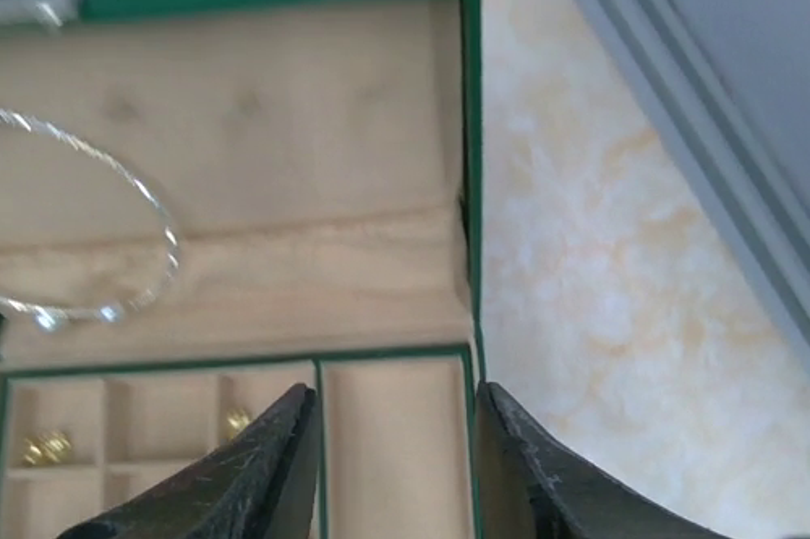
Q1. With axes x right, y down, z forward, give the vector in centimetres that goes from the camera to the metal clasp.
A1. (-9.3, -7.2, 17.0)

